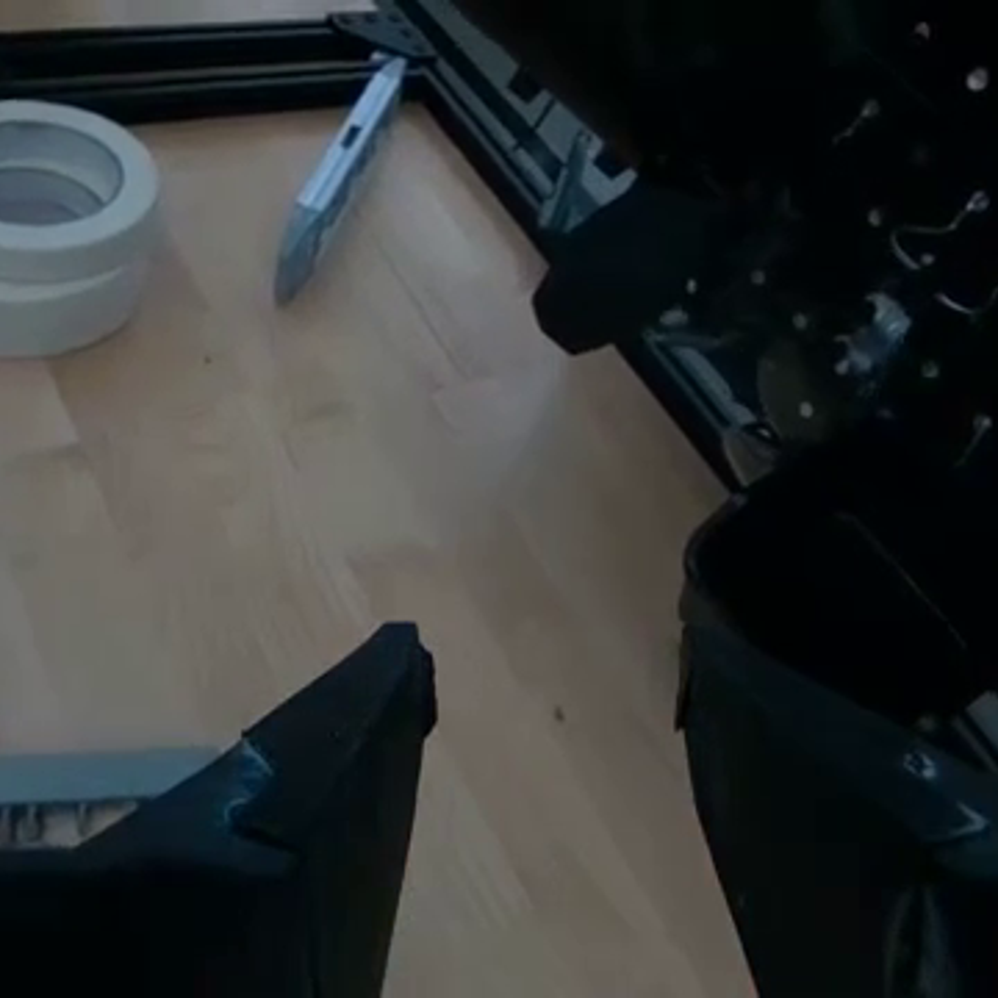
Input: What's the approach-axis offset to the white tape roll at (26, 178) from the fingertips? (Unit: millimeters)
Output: Still 378 mm.
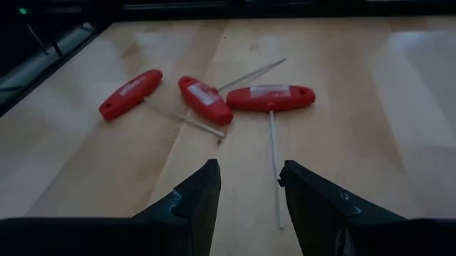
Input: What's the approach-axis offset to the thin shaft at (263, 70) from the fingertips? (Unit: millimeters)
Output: Still 167 mm.
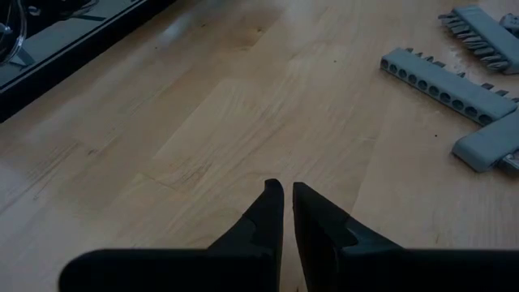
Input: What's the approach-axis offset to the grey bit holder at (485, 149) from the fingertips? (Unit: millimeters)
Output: Still 33 mm.
